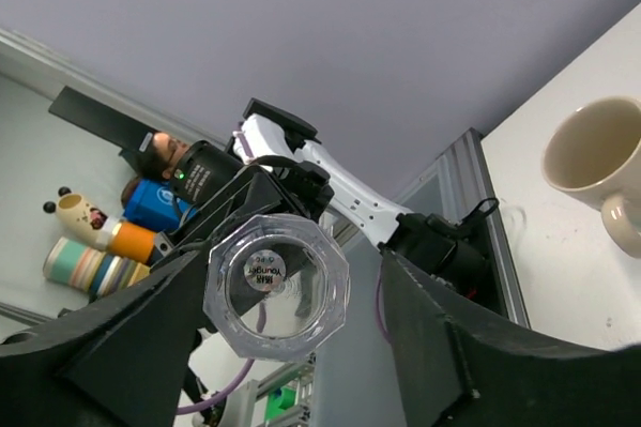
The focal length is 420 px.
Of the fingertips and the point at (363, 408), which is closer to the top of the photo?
the fingertips
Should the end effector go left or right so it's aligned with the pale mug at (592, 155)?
right
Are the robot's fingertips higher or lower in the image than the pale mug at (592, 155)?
lower
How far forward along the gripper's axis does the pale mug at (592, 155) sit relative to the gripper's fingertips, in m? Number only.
0.218
